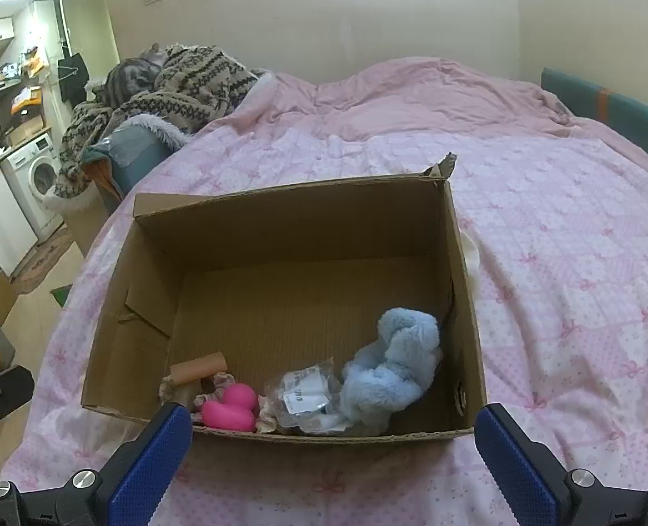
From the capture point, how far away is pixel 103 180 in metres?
0.544

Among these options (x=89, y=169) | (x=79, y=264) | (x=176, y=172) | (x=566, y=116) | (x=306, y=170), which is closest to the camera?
(x=89, y=169)

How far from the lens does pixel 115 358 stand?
0.818ft

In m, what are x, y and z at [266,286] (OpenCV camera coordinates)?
(-0.059, 0.024, 0.348)

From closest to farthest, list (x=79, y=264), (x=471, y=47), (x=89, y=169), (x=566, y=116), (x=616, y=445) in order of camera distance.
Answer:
(x=616, y=445) → (x=89, y=169) → (x=566, y=116) → (x=471, y=47) → (x=79, y=264)

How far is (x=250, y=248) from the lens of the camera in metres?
0.338

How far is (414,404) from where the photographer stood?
252 millimetres

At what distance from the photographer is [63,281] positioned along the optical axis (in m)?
1.564

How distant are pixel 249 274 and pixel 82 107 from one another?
1.134 meters

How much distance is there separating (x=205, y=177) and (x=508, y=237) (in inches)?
22.64

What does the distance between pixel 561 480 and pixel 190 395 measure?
28.8cm

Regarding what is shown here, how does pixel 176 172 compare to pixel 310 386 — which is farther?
pixel 176 172

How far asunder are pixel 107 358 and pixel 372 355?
0.222 m

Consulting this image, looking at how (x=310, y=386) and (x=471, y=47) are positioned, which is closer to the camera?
(x=310, y=386)

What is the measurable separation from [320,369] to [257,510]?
124 mm

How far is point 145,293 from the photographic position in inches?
11.95

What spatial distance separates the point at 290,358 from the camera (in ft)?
0.975

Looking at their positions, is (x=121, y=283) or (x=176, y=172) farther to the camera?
(x=176, y=172)

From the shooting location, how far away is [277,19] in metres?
1.380

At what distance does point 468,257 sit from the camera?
36.4 cm

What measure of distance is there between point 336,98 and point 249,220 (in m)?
1.264

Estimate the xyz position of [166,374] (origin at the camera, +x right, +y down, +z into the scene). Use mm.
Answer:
(-164, 110, 313)

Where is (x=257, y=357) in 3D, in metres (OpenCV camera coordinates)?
(-0.062, 0.087, 0.304)
